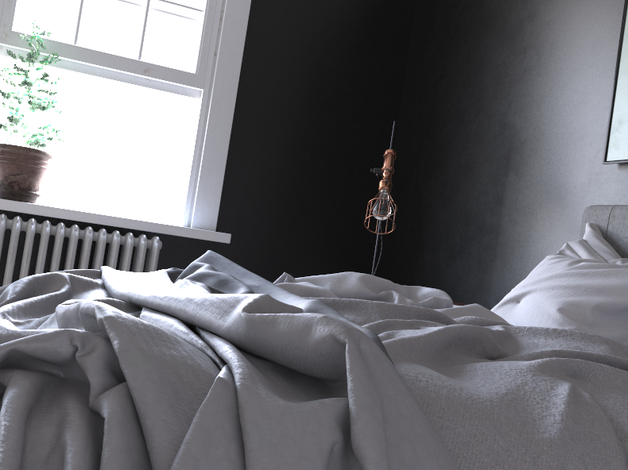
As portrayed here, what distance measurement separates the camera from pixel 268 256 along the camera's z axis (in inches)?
210

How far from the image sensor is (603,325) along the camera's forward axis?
2.60m

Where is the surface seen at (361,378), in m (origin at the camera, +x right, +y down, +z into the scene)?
(0.06, 0.20, 0.97)

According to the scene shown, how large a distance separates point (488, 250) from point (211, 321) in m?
3.40

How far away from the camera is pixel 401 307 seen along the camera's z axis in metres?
2.15

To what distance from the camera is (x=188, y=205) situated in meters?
4.98

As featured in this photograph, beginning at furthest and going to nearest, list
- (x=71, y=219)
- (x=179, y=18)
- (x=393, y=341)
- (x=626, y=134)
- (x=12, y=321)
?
(x=179, y=18) → (x=71, y=219) → (x=626, y=134) → (x=12, y=321) → (x=393, y=341)

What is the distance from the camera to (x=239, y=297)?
1.22 meters

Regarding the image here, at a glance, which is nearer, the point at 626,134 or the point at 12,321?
the point at 12,321

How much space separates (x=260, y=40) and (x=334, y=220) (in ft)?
4.86

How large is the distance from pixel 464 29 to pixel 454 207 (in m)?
1.29

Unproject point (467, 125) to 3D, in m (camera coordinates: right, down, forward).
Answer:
(1.04, -0.74, 4.78)

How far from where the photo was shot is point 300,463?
89 centimetres

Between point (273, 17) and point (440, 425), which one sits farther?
point (273, 17)

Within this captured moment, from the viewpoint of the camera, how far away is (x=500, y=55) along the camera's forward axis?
4.56 meters

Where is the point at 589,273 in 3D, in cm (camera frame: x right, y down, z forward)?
(106, 15, 274)

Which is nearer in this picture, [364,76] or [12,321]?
[12,321]

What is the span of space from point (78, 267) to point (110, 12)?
5.73 feet

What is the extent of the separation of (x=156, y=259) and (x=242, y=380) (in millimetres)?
3783

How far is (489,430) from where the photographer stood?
1192 millimetres

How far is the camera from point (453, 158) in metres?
4.88

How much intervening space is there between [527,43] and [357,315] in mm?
2869

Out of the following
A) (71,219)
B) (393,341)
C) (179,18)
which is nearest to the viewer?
(393,341)
